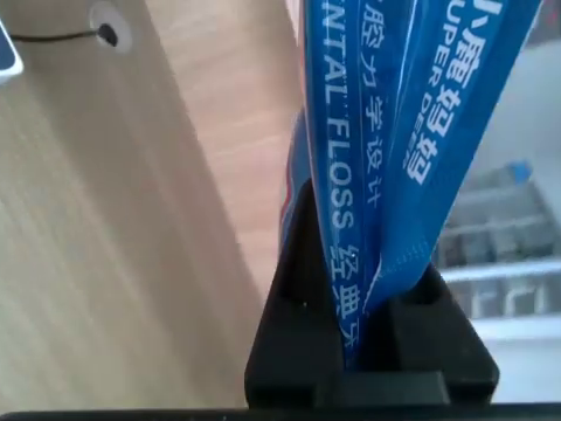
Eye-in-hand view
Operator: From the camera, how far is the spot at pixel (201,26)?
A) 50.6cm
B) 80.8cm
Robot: A
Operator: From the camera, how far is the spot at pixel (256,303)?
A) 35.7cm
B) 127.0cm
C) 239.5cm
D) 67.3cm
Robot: D
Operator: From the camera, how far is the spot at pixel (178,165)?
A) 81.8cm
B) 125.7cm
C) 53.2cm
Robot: C
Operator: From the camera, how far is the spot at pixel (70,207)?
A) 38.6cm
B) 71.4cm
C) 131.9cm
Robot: A
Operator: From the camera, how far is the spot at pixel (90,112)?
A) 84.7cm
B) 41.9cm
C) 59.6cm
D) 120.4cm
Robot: B
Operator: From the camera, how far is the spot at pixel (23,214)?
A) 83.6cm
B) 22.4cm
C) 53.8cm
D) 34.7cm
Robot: D
